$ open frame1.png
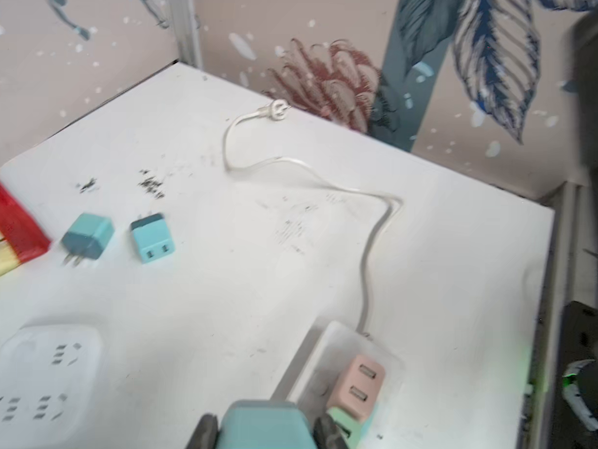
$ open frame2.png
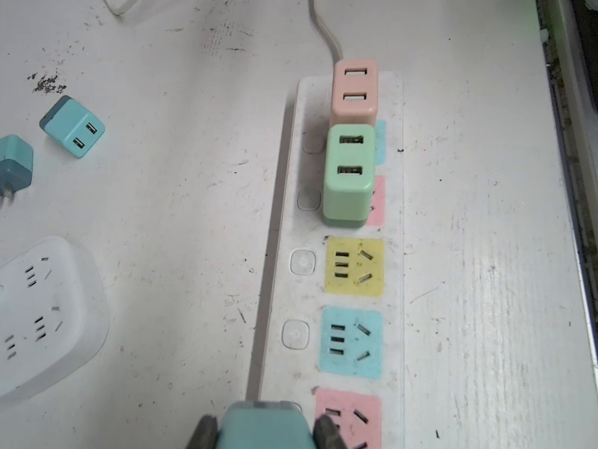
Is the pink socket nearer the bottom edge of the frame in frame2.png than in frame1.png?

no

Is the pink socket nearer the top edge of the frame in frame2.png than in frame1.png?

yes

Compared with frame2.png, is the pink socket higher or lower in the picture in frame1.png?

lower

